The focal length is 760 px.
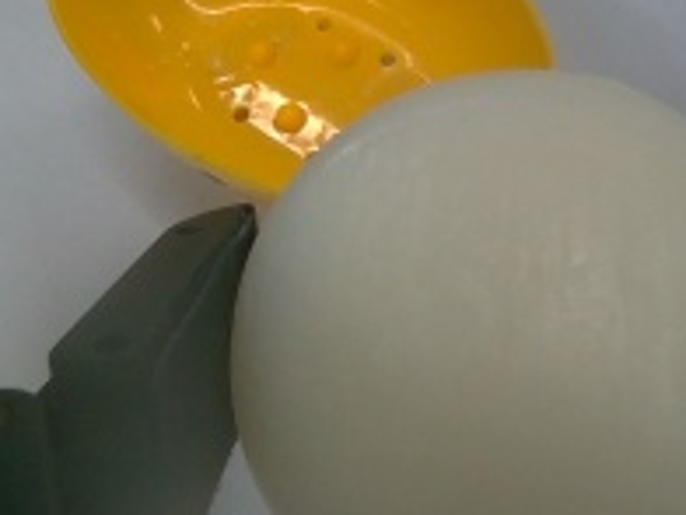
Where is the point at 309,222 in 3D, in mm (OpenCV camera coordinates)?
(-3, -4, 81)

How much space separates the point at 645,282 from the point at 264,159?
123 millimetres

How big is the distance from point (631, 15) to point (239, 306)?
16.2cm

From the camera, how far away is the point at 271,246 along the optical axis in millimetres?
85

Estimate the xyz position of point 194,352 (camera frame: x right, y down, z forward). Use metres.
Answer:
(-0.014, 0.009, 0.079)

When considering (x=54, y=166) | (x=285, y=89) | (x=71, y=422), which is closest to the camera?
(x=71, y=422)

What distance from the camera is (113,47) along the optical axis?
181mm

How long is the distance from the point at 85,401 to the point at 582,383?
44 millimetres

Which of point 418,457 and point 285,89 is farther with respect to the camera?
point 285,89

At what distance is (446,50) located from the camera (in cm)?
18.1

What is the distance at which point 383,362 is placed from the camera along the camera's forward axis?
0.242 feet

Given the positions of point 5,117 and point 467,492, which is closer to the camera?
point 467,492

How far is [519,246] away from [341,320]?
0.062 ft

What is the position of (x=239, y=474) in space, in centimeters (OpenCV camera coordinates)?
(-2.3, 5.1, 18.9)

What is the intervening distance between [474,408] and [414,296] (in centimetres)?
1.2

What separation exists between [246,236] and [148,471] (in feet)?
0.104

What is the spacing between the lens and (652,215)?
7.2 centimetres

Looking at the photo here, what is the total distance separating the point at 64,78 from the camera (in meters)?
0.241

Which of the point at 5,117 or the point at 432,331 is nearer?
the point at 432,331

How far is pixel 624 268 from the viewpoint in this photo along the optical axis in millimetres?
70

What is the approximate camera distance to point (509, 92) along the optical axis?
0.265 feet

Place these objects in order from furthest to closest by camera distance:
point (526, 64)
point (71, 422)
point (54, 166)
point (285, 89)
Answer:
point (54, 166), point (285, 89), point (526, 64), point (71, 422)

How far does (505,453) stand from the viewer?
7.0cm
